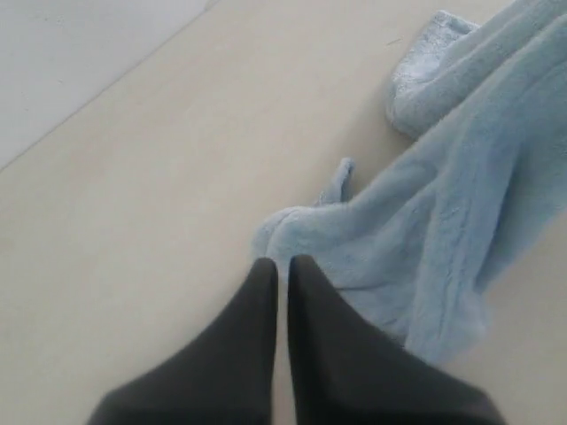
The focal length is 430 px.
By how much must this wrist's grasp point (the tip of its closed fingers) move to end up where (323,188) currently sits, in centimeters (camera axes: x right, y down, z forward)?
(4.4, -3.7, 35.6)

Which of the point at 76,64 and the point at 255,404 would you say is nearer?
the point at 255,404

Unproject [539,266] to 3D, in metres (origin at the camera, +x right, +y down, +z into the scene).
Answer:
(0.234, 0.067, 0.401)

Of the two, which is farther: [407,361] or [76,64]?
[76,64]

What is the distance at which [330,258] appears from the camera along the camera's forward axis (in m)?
0.405

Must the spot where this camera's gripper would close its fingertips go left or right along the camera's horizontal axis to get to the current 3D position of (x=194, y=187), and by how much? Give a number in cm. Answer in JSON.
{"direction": "left", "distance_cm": 10.5}

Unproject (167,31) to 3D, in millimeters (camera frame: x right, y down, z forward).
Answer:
(-148, -209, 570)

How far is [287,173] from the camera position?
493mm

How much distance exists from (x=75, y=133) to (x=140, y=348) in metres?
0.307

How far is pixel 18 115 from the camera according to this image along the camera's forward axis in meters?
0.515

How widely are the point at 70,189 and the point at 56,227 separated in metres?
0.052

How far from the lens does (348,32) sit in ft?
1.817

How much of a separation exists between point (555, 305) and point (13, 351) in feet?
1.797

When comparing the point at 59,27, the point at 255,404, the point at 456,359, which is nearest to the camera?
the point at 255,404

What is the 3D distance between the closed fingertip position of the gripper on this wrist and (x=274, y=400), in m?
0.327

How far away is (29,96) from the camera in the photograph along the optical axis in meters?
0.506

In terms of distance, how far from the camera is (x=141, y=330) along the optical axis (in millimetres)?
458

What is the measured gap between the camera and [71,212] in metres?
0.539

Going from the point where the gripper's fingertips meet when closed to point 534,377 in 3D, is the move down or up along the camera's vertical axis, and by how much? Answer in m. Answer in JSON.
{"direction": "down", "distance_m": 0.123}

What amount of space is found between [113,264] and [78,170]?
14.6cm

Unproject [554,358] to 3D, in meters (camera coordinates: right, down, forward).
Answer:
(0.229, 0.139, 0.370)

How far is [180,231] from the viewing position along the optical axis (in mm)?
495

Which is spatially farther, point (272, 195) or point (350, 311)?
point (272, 195)

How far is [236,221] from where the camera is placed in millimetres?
483

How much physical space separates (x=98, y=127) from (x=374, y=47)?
0.371 meters

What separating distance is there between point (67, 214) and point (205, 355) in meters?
0.534

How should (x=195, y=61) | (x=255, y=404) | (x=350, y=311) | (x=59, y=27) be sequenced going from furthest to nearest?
1. (x=195, y=61)
2. (x=59, y=27)
3. (x=350, y=311)
4. (x=255, y=404)
